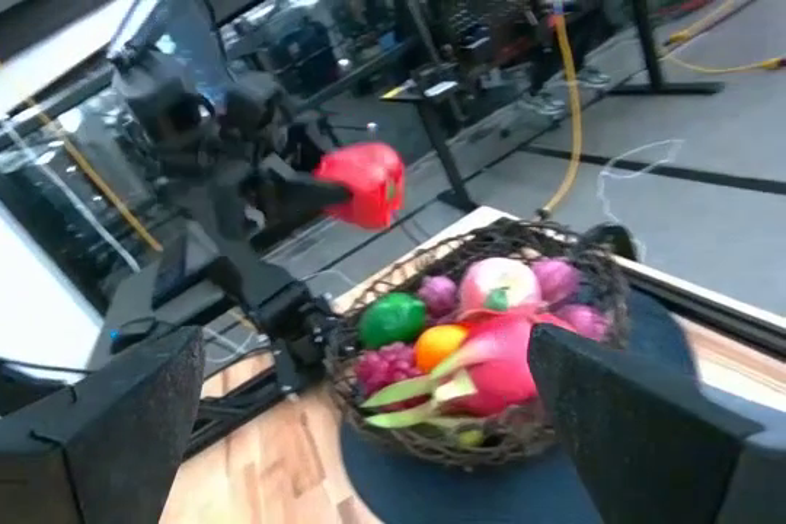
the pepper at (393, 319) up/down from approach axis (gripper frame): 19.4 centimeters down
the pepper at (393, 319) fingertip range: 43.3 centimeters
